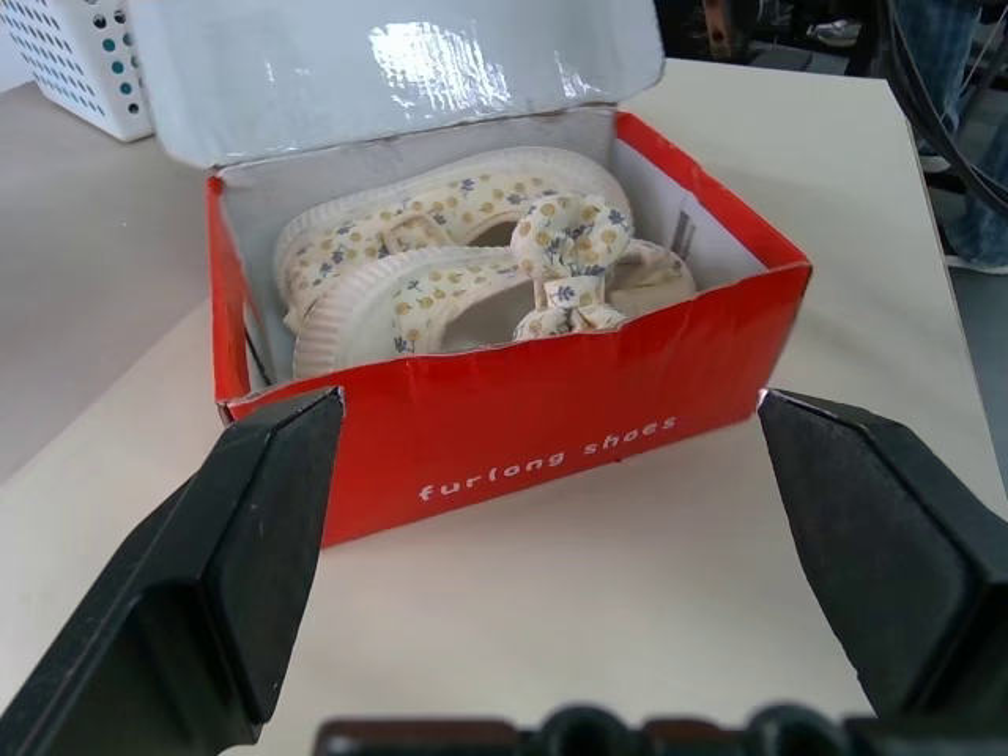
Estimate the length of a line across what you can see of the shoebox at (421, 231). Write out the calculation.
True span ≈ 20.1 cm
Edges: (211, 278), (702, 169)
Span in pixels = √((702 − 211)² + (278 − 169)²) = 503 px
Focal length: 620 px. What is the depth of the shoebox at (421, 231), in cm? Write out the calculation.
Distance = focal length × true span / span in pixels = 620 × 20.1 / 503 = 24.8 cm
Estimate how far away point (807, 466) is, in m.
0.089
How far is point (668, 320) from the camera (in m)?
0.191
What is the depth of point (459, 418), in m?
0.189
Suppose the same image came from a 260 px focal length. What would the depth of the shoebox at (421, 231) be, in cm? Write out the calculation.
Distance = focal length × true span / span in pixels = 260 × 20.1 / 503 = 10.4 cm
